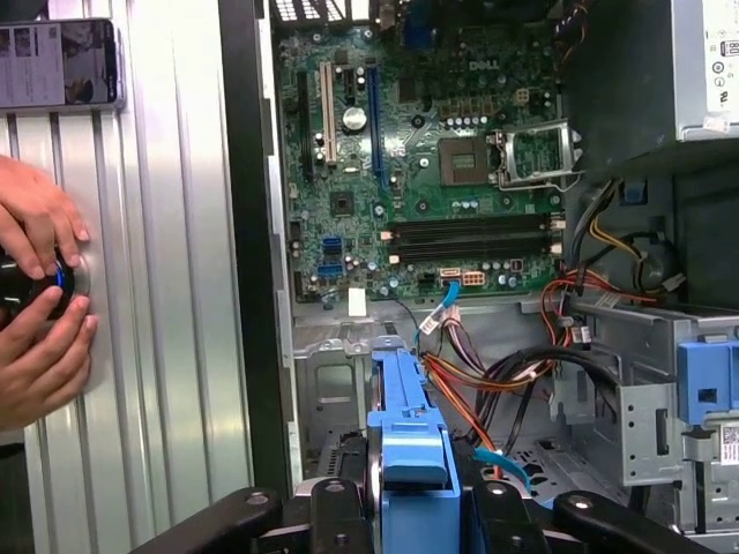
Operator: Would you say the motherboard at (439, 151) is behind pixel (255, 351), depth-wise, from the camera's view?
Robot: Yes
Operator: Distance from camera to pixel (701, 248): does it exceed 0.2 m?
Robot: Yes
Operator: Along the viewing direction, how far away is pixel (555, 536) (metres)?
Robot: Roughly 0.101 m.
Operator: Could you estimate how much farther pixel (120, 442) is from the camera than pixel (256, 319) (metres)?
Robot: Looks like 0.178 m.
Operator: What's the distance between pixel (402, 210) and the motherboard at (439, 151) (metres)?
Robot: Just about 0.061 m.
